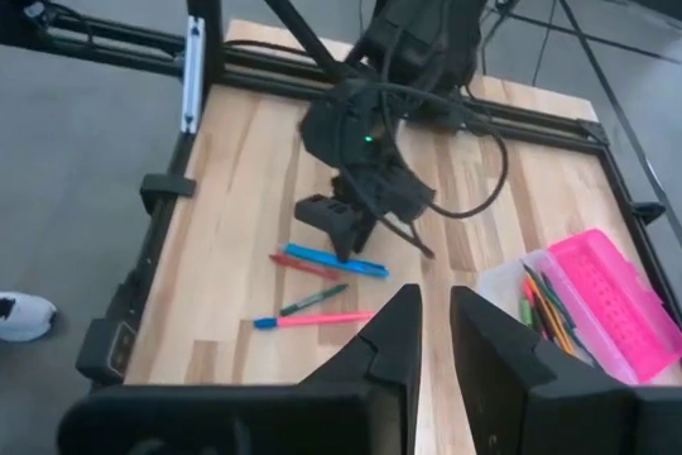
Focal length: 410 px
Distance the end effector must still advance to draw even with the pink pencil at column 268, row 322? about 297 millimeters
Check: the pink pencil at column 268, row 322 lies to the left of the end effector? yes
